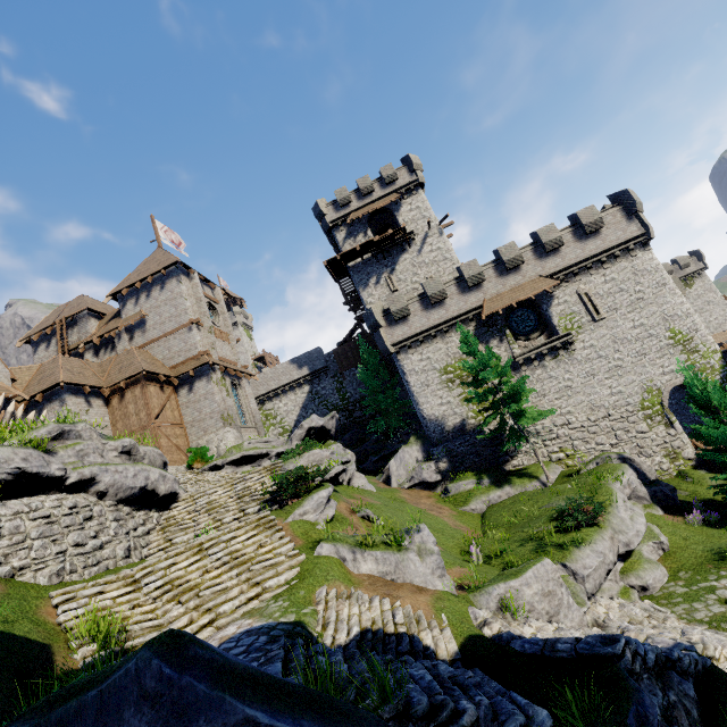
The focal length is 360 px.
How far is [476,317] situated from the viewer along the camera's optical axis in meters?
27.2

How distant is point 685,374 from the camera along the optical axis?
57.1 ft

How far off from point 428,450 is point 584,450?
993 cm

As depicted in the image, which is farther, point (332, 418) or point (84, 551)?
point (332, 418)

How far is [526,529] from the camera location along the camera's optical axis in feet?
51.9

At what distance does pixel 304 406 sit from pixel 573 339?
28.2m

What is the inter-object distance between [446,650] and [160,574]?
745 cm

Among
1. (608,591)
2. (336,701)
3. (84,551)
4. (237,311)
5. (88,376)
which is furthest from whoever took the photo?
(237,311)

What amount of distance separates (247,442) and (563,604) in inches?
807

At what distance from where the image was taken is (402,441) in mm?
36438

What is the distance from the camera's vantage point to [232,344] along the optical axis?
32.2m

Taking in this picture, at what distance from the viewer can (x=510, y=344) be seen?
85.8 feet

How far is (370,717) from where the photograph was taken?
3748 mm

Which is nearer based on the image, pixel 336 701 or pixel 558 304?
pixel 336 701

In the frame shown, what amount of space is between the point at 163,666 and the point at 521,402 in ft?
66.5

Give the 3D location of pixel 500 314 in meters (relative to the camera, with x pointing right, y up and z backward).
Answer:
(9.64, 3.48, -25.59)

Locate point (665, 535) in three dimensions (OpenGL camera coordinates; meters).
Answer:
(12.84, -7.33, -15.48)

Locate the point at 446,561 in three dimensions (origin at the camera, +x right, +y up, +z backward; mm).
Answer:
(2873, -6821, -12508)

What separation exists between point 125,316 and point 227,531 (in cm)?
2529

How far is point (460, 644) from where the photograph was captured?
762 cm

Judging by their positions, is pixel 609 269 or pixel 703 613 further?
pixel 609 269

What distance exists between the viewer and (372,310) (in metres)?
28.0

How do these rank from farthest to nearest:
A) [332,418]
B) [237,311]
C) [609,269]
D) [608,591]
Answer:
[237,311] → [332,418] → [609,269] → [608,591]
